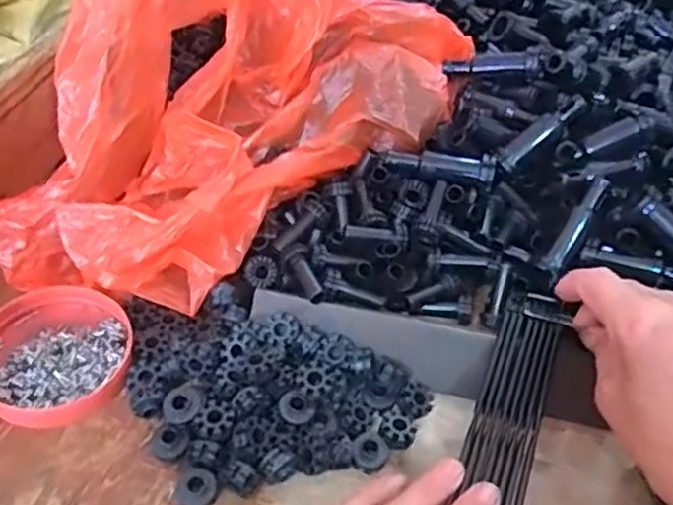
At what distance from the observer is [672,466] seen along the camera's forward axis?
0.293 metres

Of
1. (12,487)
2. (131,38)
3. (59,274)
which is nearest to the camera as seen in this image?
(12,487)

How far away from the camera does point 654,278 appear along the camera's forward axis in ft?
1.362

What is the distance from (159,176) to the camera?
16.75 inches

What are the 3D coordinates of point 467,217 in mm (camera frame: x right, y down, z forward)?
(80, -21, 425)

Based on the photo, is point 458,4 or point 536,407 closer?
point 536,407

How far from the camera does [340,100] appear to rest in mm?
449

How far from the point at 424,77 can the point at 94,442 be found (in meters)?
0.303

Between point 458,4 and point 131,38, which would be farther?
point 458,4

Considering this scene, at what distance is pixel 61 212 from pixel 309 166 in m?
0.143

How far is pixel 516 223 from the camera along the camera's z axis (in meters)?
0.442

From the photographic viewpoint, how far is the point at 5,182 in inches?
17.32

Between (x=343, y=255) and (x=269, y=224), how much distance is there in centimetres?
5.0

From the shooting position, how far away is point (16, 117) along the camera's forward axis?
436 mm

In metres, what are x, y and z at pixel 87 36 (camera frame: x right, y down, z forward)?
(-0.132, -0.115, 0.370)

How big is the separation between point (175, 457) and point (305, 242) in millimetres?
146

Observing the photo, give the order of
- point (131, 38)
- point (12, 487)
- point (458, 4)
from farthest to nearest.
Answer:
1. point (458, 4)
2. point (131, 38)
3. point (12, 487)

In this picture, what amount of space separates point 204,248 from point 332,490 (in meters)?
0.150

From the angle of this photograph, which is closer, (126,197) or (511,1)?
(126,197)

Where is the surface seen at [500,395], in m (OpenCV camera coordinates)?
(0.086, 0.075, 0.368)

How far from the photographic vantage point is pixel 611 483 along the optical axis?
1.177 ft

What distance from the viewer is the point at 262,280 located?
0.409m

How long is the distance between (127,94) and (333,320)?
0.171 metres
